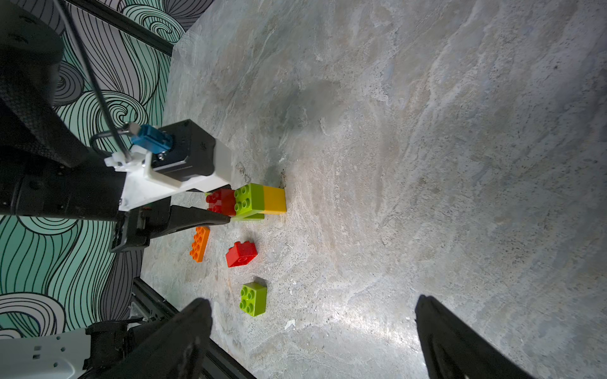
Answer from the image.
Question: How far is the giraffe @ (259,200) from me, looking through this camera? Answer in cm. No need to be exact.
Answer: ~26cm

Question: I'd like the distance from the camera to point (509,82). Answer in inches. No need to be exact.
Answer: ~6in

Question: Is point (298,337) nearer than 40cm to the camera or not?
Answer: Yes

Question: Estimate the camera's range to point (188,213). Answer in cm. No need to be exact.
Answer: ~23cm

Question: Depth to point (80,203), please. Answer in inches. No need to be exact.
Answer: ~7in

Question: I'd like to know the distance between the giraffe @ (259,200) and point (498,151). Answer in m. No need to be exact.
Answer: ~0.23m

